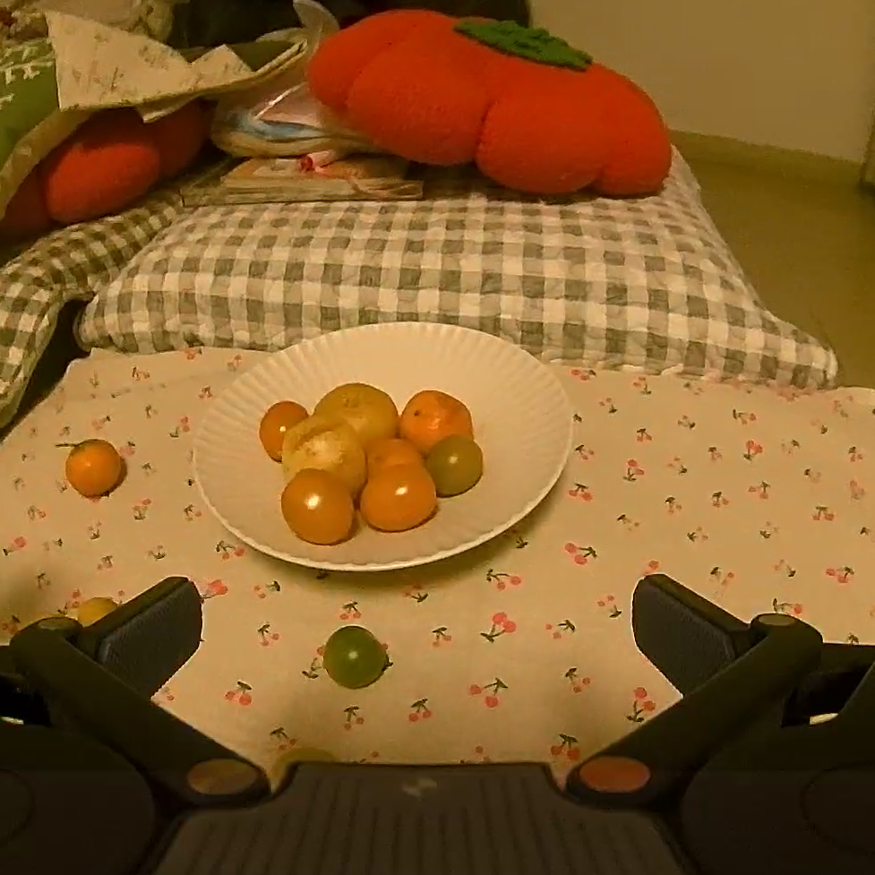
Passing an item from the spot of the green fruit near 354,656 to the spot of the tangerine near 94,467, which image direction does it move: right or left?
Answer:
Left.
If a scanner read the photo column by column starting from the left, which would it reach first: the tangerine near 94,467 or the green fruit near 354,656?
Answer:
The tangerine.
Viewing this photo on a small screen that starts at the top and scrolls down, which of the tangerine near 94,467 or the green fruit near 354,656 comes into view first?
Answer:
The tangerine.
